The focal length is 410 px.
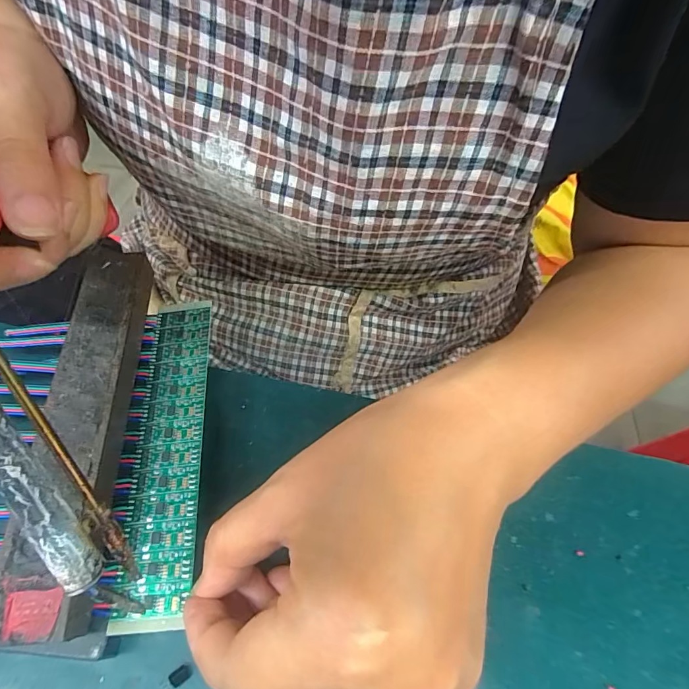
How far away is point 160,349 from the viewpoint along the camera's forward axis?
21.8 cm

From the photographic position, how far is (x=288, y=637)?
9.3 centimetres

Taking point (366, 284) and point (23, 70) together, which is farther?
point (366, 284)

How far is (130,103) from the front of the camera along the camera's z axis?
0.171 meters

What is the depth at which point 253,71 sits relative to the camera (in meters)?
0.153

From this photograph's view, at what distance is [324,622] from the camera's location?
0.091 m

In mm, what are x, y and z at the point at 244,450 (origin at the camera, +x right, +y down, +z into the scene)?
(-54, 57, 207)

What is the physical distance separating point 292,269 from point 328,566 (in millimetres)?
202

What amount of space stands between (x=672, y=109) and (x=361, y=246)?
0.116 meters

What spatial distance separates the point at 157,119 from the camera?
0.556 feet

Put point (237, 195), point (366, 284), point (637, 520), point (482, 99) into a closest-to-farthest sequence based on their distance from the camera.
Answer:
1. point (482, 99)
2. point (237, 195)
3. point (637, 520)
4. point (366, 284)

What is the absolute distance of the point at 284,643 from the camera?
93 mm

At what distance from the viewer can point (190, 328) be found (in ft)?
0.740

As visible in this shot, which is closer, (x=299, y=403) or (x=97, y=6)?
(x=97, y=6)

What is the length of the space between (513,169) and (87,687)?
0.254m

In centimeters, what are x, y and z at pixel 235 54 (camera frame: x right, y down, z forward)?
(-4.0, -10.3, 15.1)

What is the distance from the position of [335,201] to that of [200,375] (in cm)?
11.0

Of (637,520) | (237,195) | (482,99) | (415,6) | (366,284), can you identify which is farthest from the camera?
(366,284)

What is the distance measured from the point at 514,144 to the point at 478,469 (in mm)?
110

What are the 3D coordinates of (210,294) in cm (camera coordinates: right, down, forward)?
(-10.0, -3.6, 29.5)

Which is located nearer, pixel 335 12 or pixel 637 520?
pixel 335 12

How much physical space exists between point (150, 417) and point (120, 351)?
3.6 cm
